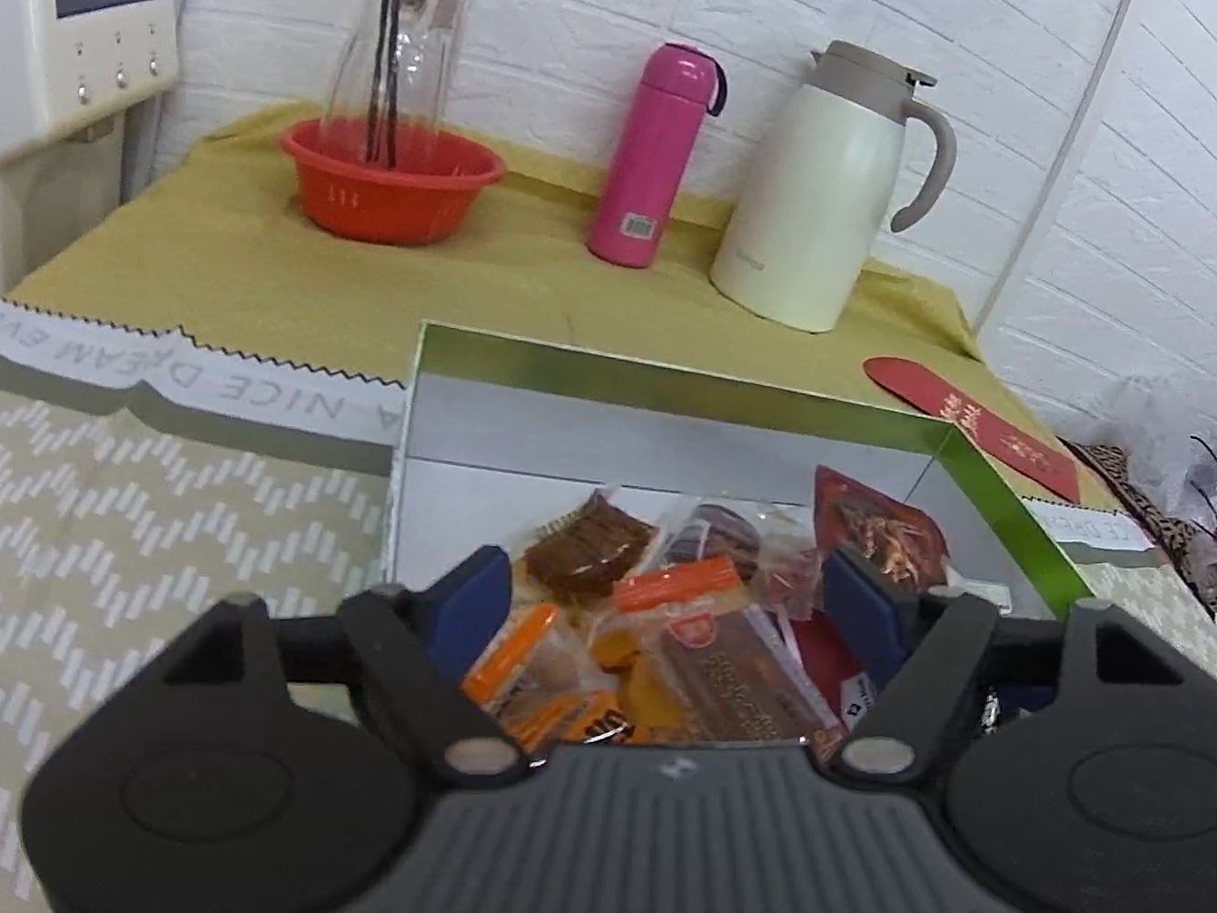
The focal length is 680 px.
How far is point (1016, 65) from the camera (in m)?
0.617
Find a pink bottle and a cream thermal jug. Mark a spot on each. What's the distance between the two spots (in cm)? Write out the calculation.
Pink bottle: at (679, 79), depth: about 51.4 cm
Cream thermal jug: at (826, 169), depth: about 53.9 cm
Difference across the image: about 14.1 cm
Depth difference = 53.9 - 51.4 = 2.5 cm
Straight-line distance = sqrt(difference across the image^2 + depth difference^2) = sqrt(14.1^2 + 2.5^2) = 14.3 cm
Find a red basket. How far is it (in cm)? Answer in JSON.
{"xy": [356, 202], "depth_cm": 41.6}
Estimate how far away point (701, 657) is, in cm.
19.5
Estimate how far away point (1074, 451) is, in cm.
86.0
